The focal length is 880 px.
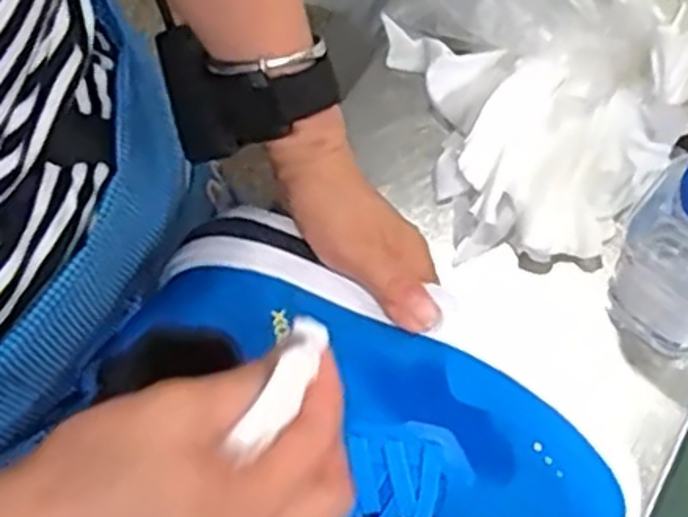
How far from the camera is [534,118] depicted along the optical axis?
48.6cm

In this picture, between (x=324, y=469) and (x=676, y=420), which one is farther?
(x=676, y=420)

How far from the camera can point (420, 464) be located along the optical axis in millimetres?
388

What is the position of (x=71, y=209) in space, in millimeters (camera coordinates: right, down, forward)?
(-122, -24, 429)

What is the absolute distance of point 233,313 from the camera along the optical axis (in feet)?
1.361

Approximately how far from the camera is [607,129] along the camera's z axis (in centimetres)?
49.7

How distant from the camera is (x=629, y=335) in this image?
47.1 cm

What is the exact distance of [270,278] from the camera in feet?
1.407

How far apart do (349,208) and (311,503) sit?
141mm

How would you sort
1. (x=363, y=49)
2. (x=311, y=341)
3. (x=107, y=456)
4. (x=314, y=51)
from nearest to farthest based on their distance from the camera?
(x=107, y=456) < (x=311, y=341) < (x=314, y=51) < (x=363, y=49)

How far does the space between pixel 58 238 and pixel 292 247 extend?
104 mm

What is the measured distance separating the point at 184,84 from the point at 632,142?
0.821 feet

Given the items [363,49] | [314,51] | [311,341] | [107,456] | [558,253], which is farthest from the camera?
[363,49]

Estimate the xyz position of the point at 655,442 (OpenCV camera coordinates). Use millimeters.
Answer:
(162, 95, 454)

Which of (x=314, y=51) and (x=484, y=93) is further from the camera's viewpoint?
(x=484, y=93)

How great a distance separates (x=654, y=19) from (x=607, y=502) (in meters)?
0.252

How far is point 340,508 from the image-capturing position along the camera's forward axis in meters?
0.349

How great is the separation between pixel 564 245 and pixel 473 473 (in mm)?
147

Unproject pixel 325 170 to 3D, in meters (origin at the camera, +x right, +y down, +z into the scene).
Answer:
(-0.008, -0.043, 0.428)

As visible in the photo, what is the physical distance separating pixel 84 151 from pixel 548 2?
25.4cm

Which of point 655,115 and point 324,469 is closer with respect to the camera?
point 324,469

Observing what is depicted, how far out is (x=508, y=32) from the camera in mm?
488

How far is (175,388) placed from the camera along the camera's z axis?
0.333 metres
